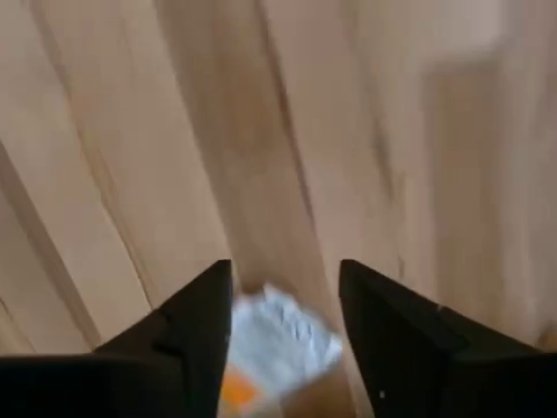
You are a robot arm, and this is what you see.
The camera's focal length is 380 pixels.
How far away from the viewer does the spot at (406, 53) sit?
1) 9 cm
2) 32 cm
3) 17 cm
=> 3
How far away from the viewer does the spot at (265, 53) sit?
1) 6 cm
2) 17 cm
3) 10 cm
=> 2
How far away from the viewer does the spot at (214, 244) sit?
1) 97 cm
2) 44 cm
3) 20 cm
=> 3
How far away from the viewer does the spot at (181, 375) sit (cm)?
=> 6 cm.
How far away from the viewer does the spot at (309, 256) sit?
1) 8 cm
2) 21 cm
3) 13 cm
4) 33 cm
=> 2
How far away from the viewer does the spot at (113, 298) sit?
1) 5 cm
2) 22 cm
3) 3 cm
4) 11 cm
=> 2
